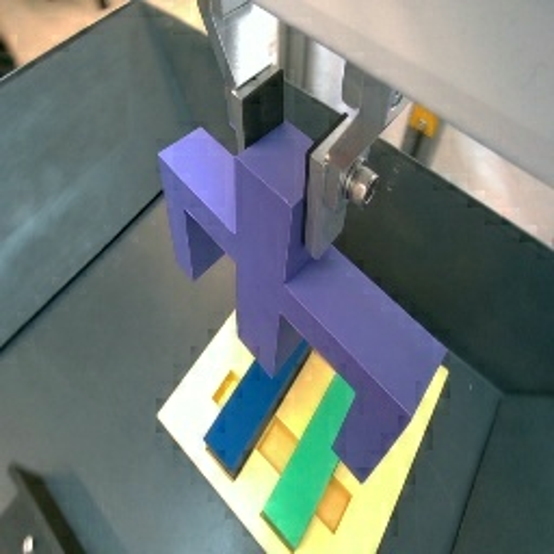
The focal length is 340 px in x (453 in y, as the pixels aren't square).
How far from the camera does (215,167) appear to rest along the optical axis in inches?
7.32

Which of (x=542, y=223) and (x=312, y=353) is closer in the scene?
(x=312, y=353)

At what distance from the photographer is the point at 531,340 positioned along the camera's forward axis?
14.83 inches

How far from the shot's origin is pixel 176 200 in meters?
0.196

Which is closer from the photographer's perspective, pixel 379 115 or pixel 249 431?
pixel 379 115

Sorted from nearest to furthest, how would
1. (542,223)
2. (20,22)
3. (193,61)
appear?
(542,223) < (193,61) < (20,22)

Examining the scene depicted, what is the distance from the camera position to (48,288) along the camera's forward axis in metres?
0.471

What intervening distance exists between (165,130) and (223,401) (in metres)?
0.362

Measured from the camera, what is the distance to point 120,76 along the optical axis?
0.527 metres

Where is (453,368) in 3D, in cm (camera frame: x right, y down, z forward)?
(23.7, 9.0, 43.5)

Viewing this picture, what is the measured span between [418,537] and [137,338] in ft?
1.252

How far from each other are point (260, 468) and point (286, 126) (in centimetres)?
26.9

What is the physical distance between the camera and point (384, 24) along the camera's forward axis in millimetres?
67

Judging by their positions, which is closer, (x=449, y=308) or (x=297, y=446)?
(x=297, y=446)

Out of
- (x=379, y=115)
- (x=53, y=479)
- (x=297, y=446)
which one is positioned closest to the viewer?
(x=379, y=115)

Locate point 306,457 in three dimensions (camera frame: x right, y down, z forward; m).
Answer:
(0.033, 0.126, 0.313)

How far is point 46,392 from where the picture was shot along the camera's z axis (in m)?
0.423

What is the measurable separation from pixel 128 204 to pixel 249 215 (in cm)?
44.6

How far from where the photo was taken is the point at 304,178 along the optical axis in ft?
0.436

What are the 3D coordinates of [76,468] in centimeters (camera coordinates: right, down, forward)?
(-22.4, 16.6, 38.6)

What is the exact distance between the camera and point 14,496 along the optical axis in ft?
1.225

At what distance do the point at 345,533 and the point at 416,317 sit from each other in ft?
0.788

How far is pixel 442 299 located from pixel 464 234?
0.074 metres
